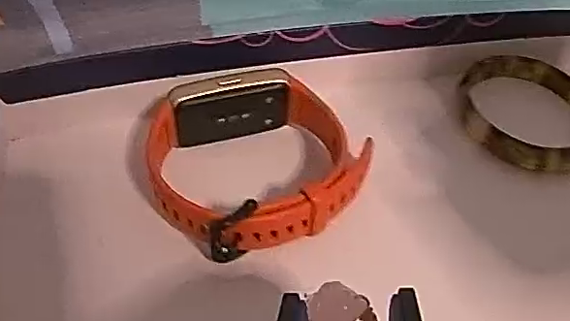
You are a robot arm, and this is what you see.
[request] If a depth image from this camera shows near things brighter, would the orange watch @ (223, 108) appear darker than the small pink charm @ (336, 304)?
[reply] yes
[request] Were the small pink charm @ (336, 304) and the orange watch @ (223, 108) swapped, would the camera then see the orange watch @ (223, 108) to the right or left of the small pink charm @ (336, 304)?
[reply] right
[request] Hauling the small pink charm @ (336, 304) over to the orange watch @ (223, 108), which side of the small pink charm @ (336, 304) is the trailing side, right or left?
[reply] right
